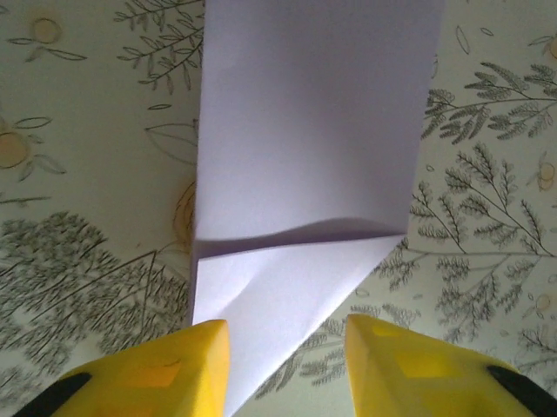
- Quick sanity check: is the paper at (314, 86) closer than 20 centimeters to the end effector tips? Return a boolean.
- true
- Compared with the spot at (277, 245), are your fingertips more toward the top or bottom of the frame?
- bottom
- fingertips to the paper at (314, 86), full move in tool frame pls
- 1.0 centimeters to the right, 5.8 centimeters up and 6.4 centimeters forward
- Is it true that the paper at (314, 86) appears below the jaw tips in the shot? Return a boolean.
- false
